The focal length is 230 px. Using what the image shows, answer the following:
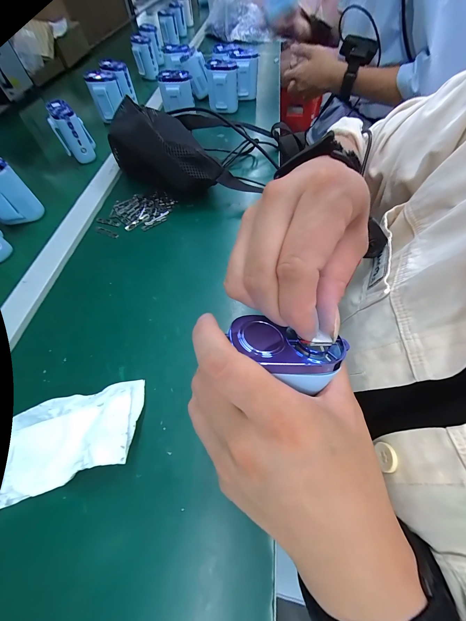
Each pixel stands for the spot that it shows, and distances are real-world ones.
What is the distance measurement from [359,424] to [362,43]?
72.0 cm

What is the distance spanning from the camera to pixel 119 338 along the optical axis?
26.5cm

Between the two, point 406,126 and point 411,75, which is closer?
point 406,126

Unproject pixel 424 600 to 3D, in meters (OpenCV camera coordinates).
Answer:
(0.079, 0.119, 0.095)

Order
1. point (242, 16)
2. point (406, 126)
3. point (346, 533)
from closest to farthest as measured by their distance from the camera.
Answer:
point (346, 533), point (406, 126), point (242, 16)

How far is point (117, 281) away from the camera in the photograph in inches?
12.22

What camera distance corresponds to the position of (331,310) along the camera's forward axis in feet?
0.40

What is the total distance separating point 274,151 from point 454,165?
14.58 inches

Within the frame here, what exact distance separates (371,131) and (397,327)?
232mm

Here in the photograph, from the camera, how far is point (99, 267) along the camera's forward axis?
0.33m

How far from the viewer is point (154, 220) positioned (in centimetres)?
36.5

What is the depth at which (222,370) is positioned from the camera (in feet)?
0.34

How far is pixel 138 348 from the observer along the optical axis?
258 millimetres

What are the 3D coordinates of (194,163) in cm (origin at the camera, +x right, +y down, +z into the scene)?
(-5.7, -21.5, 34.2)

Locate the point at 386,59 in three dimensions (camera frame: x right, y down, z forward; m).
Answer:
(0.325, -0.534, 0.495)

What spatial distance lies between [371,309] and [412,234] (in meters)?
0.08

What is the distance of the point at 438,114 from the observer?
0.19m

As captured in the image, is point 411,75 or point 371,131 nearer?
point 371,131

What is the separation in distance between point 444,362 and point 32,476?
0.30 m

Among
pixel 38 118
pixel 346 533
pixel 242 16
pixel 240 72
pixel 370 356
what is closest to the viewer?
pixel 346 533

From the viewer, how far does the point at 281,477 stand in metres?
0.10

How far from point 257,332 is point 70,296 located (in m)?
0.28

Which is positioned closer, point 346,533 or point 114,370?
point 346,533
